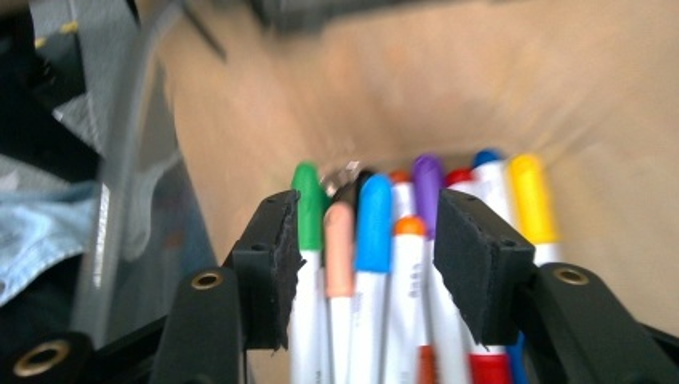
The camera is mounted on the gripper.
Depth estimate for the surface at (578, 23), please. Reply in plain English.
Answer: The surface at (578, 23) is at a depth of 20.7 cm.
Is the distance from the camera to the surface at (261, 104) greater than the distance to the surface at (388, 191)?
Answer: Yes
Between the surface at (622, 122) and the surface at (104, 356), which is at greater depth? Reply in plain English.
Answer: Of the surface at (622, 122) and the surface at (104, 356), the camera is farther from the surface at (622, 122).
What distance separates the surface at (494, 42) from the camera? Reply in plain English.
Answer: In camera coordinates, the surface at (494, 42) has a depth of 21.5 cm.
